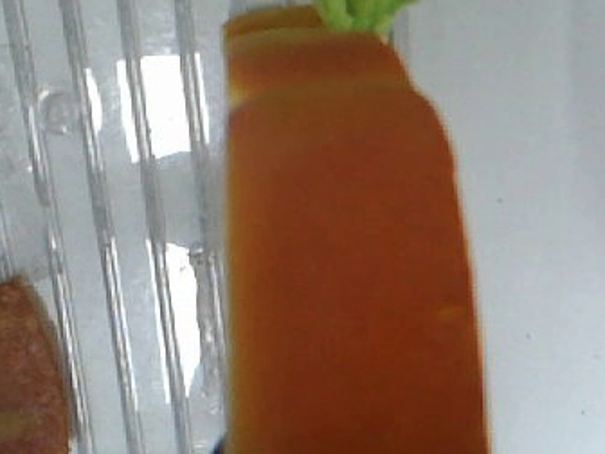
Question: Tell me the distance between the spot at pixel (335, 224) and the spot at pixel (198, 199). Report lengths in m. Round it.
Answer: 0.13

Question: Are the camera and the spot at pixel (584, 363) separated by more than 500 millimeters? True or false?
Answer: False.

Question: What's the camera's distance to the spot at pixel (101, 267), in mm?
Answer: 193

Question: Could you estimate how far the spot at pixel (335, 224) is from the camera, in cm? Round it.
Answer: 7

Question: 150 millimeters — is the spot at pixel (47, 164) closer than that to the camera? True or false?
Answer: False.

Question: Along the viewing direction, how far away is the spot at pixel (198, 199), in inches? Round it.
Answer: 7

